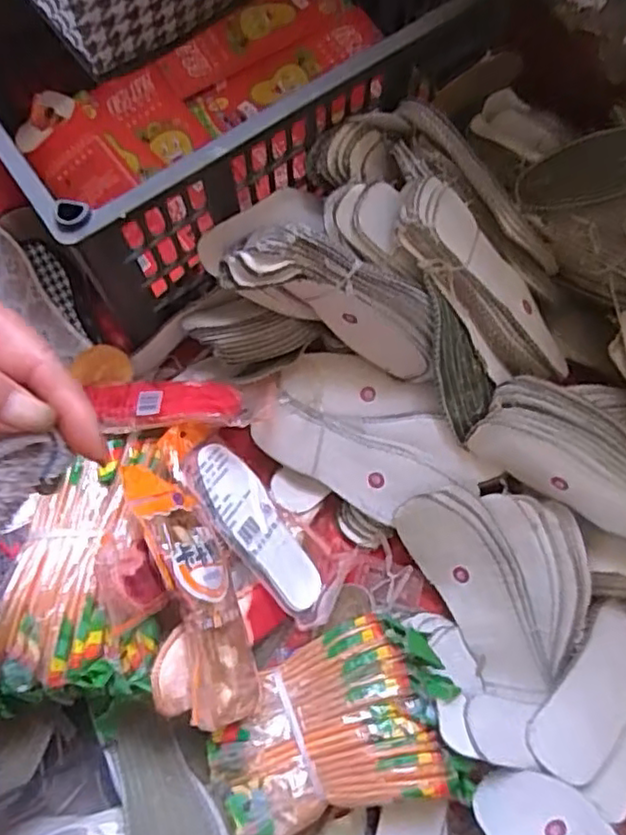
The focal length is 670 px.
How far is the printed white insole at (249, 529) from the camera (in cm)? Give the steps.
Edges: (201, 446), (306, 612)
Actual size ≈ 18.8 cm
Size in the image = √((306 - 201)² + (612 - 446)²) = 196 px
Distance = focal length · actual size / size in the image = 670 · 18.8 / 196 = 64.3 cm
